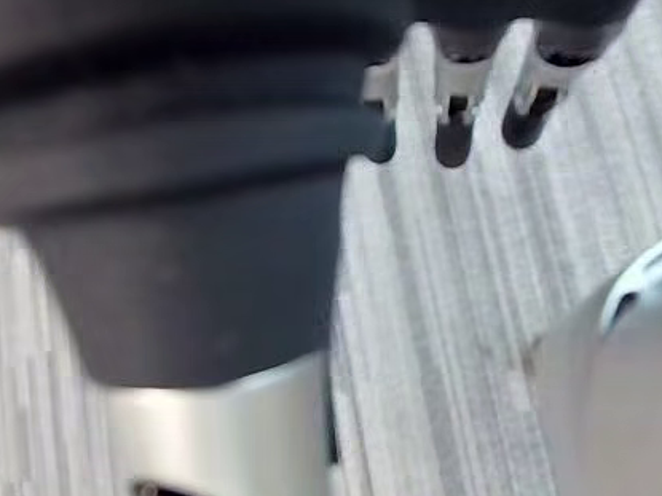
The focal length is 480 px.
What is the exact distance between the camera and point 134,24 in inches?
1.57

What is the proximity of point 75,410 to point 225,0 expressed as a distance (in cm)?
101.2

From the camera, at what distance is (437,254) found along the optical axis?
583 mm

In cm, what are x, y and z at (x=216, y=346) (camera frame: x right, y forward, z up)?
(-1.1, 4.9, -1.0)

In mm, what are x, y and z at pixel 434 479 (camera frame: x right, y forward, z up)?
(120, 537, -268)

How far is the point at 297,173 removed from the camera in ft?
0.153

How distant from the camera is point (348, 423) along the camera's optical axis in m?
0.605

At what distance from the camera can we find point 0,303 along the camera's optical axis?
3.504 feet

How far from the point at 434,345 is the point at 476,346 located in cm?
5.1

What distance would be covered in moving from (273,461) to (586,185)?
546mm

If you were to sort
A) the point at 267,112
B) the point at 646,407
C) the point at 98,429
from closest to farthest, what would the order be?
1. the point at 267,112
2. the point at 646,407
3. the point at 98,429

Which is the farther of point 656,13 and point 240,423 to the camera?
point 656,13

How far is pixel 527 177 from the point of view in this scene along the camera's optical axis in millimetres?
542

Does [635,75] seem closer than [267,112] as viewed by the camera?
No

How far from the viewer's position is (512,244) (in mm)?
538

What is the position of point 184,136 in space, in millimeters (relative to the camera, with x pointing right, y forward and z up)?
(-12, 42, 9)

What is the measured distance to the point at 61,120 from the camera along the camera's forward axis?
43 millimetres

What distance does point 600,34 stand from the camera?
76mm

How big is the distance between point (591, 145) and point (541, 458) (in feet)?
1.131

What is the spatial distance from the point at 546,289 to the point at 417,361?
0.174 m

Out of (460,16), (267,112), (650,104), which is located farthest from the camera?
(650,104)

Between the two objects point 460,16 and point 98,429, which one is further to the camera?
point 98,429

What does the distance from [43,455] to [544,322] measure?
917 millimetres
